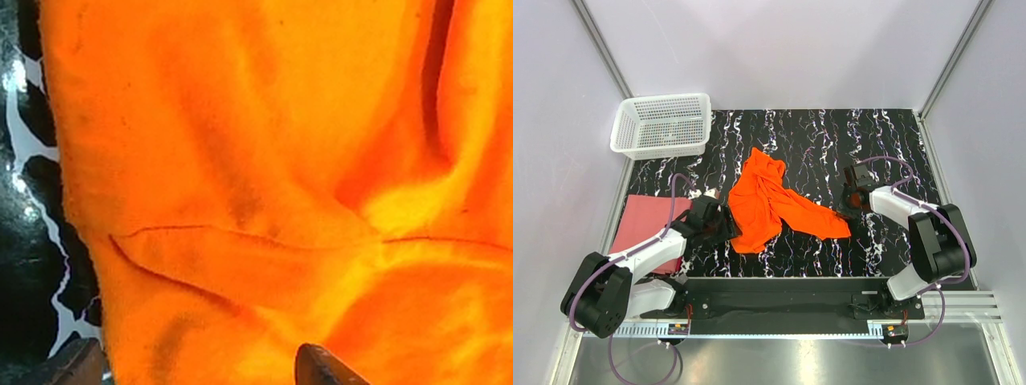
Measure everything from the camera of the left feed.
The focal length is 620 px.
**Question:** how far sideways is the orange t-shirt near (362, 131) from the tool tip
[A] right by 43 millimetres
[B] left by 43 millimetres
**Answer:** [A]

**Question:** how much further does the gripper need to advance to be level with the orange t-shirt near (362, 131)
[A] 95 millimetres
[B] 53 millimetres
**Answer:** [B]

